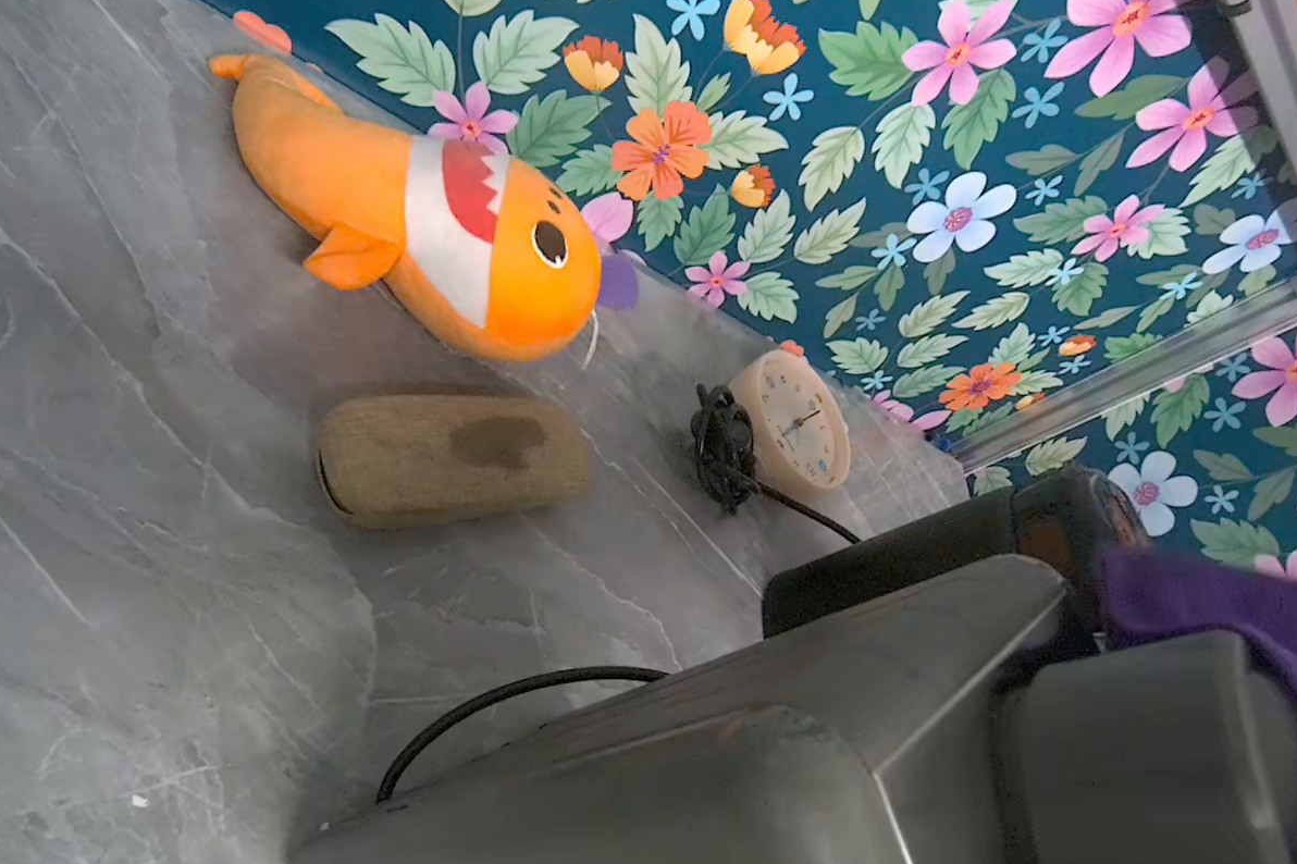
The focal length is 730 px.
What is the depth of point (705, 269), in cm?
65.6
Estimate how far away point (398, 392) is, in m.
0.412
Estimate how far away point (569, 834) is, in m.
0.159
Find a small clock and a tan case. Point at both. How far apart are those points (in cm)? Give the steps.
Small clock: at (790, 430), depth ≈ 61.6 cm
Tan case: at (456, 459), depth ≈ 38.0 cm
Gap in the image plane ≈ 22.1 cm
Depth gap = 61.6 - 38.0 = 23.6 cm
Total distance = √(gap in the image plane² + depth gap²) = √(22.1² + 23.6²) = 32.3 cm
